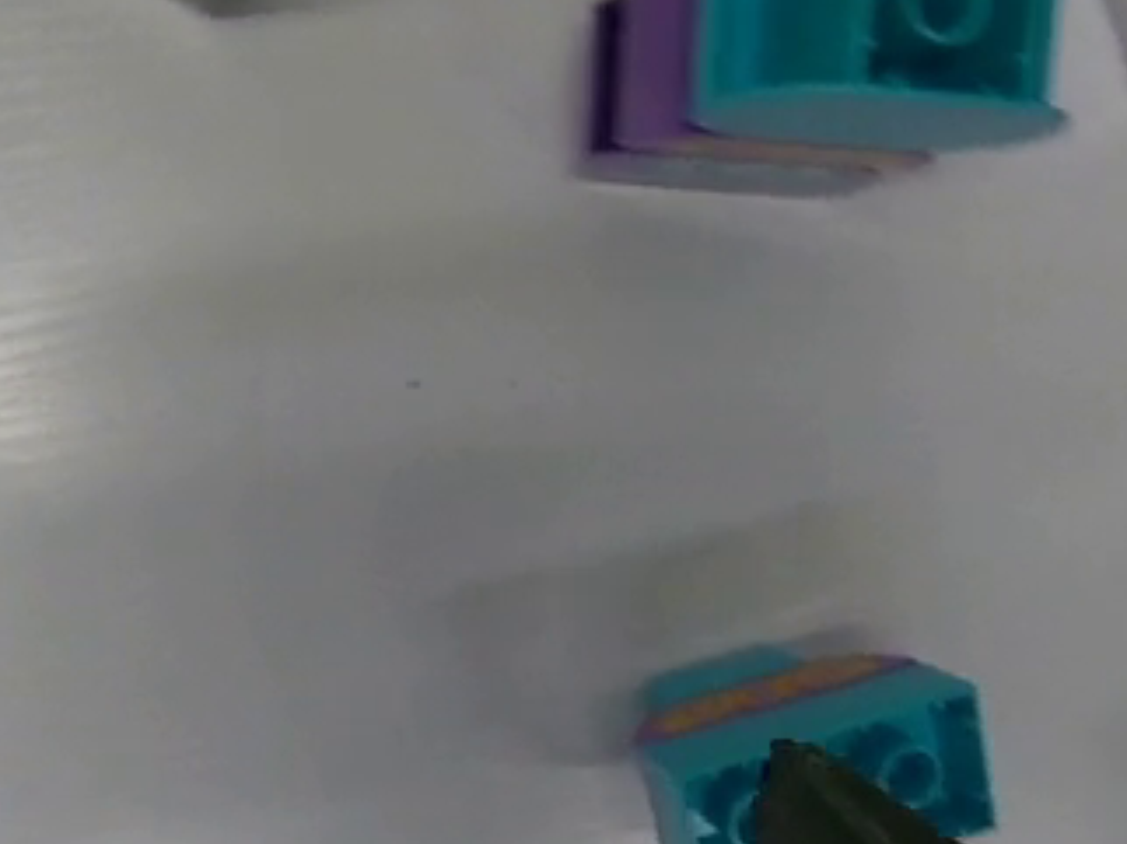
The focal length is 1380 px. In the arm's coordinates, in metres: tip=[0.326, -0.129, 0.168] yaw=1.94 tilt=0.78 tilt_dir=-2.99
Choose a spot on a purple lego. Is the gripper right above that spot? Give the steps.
Purple lego: at (652, 82)
Going straight down, the gripper lands at: (207, 611)
Offset right in the picture ≈ 0.077 m
Offset up in the picture ≈ 0.101 m
Picture right, in the arm's axes = (cos(yaw), sin(yaw)) = (cos(1.94), sin(1.94)) = (-0.361, 0.933)
Picture up, in the arm's axes = (-sin(yaw), cos(yaw)) = (-0.933, -0.361)
Move = offset right × picture right + offset up × picture up = 0.077 × (-0.361, 0.933) + 0.101 × (-0.933, -0.361) = (-0.122, 0.035) m
Target = tip + move = (0.326, -0.129) + (-0.122, 0.035) = (0.204, -0.094) m
Length of the move = √((-0.122)² + 0.035²) = 0.127 m
Lined up (within 0.02 m)? 0.127 ≥ 0.02, so no
